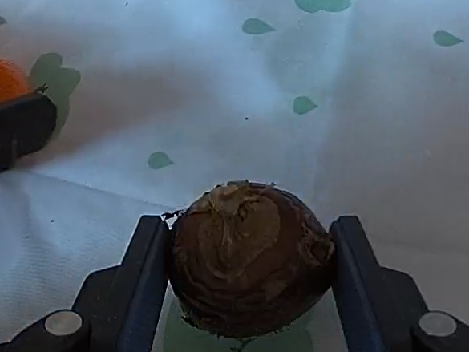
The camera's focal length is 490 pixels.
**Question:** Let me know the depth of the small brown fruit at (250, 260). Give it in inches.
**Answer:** Somewhere near 4.1 inches.

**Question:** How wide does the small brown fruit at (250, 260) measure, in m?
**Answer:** That'd be about 0.037 metres.

